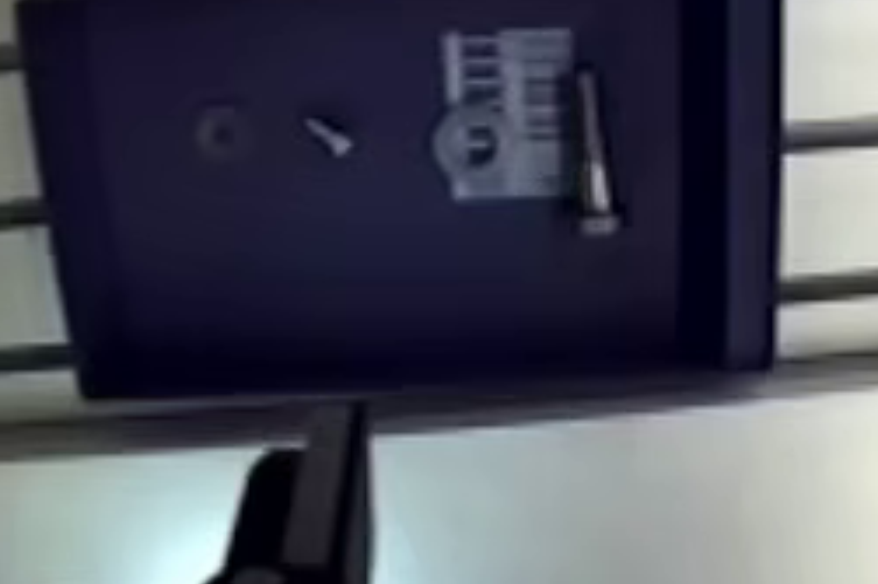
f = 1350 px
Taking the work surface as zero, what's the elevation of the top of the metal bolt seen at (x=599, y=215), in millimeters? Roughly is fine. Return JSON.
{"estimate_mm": 18}
